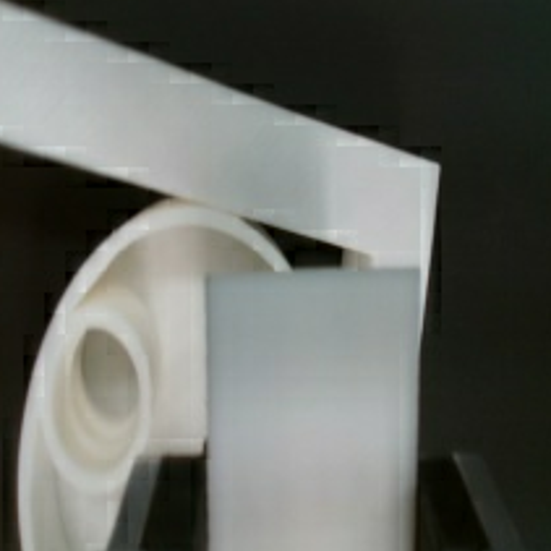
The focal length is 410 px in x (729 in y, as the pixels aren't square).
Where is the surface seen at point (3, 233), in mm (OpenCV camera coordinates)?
(-94, -8, 144)

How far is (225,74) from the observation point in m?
0.152

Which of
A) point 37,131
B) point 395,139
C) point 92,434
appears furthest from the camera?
point 395,139

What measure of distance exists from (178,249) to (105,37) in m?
0.048

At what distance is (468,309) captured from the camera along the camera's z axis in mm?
176

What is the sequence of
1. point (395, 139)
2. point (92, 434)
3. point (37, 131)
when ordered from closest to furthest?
1. point (37, 131)
2. point (92, 434)
3. point (395, 139)

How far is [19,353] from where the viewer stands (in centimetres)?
14.8

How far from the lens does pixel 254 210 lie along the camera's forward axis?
12.8cm

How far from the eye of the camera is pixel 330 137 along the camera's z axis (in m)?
0.130

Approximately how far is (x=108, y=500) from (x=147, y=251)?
5.2 centimetres

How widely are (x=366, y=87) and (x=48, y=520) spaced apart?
143 millimetres

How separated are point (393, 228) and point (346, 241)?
1.6 centimetres

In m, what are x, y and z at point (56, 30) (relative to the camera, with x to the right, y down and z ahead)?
(-0.060, -0.038, 0.114)

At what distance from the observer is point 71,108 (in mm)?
116

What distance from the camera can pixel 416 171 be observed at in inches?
5.37

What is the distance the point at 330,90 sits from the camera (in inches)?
6.23

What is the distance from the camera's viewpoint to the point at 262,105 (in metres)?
0.125

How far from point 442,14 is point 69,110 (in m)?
0.136

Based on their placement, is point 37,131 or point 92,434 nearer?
point 37,131

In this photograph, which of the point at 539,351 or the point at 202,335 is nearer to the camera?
the point at 202,335

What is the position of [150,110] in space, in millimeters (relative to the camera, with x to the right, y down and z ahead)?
(-36, -27, 120)

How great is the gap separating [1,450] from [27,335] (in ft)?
0.085

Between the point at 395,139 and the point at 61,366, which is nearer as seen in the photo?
the point at 61,366
